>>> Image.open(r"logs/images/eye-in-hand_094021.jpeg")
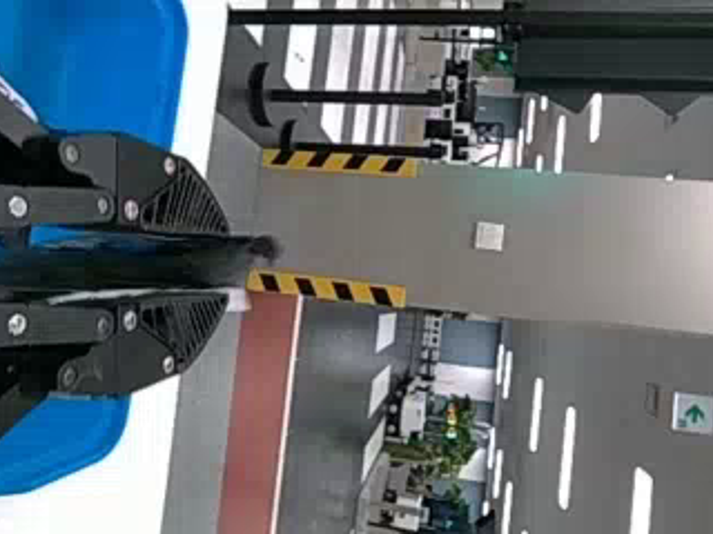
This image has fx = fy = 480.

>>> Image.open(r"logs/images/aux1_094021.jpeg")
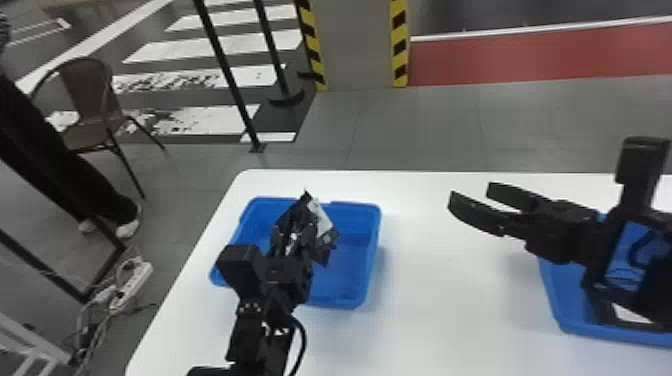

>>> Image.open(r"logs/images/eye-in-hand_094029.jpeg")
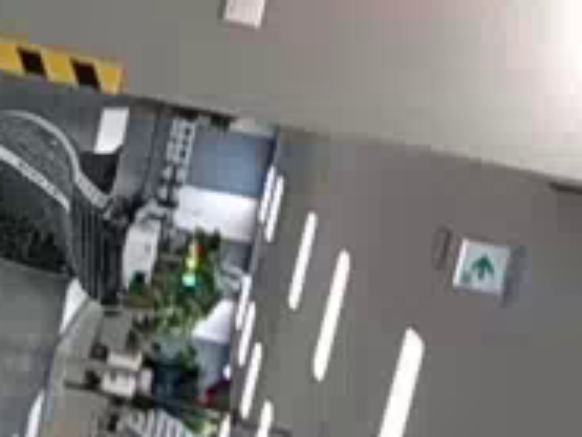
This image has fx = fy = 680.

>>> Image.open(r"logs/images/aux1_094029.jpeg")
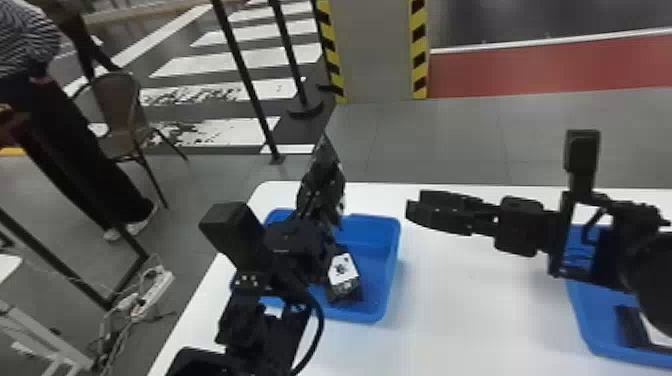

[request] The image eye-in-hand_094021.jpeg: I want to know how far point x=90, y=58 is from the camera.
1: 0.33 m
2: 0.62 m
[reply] 1
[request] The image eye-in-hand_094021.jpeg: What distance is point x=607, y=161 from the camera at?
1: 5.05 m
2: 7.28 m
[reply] 1
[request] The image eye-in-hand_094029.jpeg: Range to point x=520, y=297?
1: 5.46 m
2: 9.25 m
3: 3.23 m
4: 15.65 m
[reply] 3
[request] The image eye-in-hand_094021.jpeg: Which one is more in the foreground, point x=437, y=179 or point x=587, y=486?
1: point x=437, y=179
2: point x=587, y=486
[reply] 1
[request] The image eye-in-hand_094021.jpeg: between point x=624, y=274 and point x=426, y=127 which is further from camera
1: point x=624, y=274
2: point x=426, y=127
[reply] 2
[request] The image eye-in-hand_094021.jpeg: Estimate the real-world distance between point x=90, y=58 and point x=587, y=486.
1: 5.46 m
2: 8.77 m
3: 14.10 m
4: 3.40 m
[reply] 1
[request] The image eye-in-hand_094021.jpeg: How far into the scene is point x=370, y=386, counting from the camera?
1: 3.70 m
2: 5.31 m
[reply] 2
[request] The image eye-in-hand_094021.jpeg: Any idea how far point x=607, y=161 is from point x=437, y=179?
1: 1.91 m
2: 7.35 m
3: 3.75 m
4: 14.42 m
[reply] 3
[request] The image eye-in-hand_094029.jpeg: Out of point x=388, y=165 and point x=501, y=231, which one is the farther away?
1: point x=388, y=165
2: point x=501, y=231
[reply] 1
